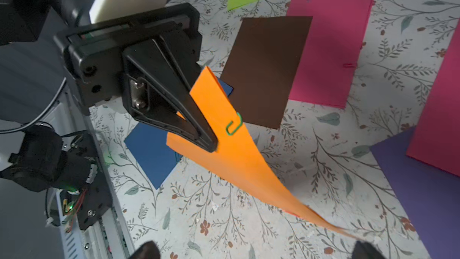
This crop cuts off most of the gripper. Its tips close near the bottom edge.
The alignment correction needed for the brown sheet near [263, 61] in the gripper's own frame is 0.5 cm to the right and 4.2 cm down.
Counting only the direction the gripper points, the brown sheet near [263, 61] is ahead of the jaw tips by 39.0 cm.
